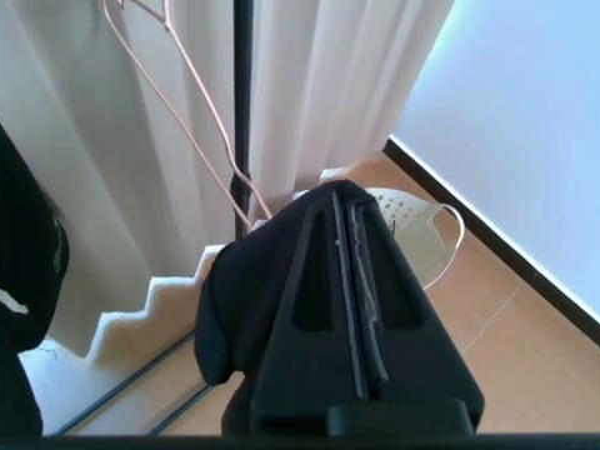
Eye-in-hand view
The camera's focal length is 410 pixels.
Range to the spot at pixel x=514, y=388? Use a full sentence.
The spot at pixel x=514, y=388 sits 1.32 m from the camera.
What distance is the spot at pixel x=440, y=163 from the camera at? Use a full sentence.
From where the picture was taken, the spot at pixel x=440, y=163 is about 1.56 m away.
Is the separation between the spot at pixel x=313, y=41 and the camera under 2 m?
Yes
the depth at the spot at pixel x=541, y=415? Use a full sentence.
The spot at pixel x=541, y=415 lies at roughly 1.28 m from the camera.
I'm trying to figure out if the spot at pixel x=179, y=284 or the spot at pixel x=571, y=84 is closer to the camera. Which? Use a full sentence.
From the camera's viewpoint, the closer of the spot at pixel x=179, y=284 and the spot at pixel x=571, y=84 is the spot at pixel x=571, y=84.
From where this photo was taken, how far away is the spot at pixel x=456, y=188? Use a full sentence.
In this image, the depth of the spot at pixel x=456, y=188 is roughly 1.56 m.
